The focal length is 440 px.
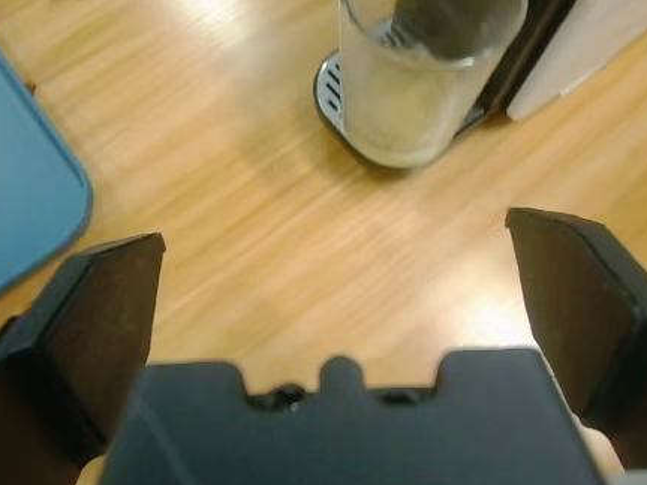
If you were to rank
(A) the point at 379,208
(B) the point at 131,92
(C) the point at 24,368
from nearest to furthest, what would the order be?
(C) the point at 24,368
(A) the point at 379,208
(B) the point at 131,92

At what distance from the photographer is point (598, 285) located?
8.2 centimetres

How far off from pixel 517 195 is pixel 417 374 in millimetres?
124

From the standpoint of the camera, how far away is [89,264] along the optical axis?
3.53 inches

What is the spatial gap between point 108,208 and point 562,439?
0.26m

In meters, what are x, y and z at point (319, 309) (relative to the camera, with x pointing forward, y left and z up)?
(0.243, 0.002, -0.037)

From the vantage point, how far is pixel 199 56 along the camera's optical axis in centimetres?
29.3

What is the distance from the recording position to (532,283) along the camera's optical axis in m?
0.11

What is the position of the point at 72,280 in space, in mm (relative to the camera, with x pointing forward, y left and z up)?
(86, 48, -7)

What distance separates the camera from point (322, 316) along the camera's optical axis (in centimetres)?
24.2

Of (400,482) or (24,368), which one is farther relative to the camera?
(24,368)

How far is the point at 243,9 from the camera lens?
0.30 meters

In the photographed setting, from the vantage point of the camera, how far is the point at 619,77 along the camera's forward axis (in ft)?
0.96

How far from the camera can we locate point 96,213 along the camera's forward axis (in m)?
0.26

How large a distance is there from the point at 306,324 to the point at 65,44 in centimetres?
23.9

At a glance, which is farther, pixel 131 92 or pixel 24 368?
pixel 131 92

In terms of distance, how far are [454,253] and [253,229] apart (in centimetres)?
11.6
